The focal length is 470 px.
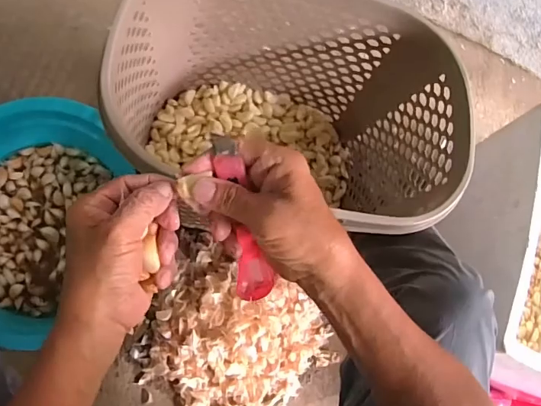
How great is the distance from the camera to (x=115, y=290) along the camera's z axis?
31.3 cm

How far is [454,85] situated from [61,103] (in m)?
0.634

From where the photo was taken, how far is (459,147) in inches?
22.28

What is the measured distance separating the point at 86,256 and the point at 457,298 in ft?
1.097

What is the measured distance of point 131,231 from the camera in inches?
12.68

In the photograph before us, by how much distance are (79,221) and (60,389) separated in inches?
5.06

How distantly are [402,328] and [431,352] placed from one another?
1.30 inches

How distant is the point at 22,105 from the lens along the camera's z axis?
0.697m

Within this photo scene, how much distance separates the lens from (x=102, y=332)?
1.032ft

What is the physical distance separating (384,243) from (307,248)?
322 mm

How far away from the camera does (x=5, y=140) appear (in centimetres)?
69.9

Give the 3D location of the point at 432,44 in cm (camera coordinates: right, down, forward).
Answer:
(23.0, -21.6, 59.2)

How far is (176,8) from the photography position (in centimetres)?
60.7

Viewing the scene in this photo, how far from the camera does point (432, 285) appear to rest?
439 mm

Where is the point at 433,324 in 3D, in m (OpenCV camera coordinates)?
(0.156, 0.109, 0.408)

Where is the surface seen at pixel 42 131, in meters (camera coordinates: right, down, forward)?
(-0.384, -0.128, 0.725)

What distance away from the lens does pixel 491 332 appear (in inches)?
16.38
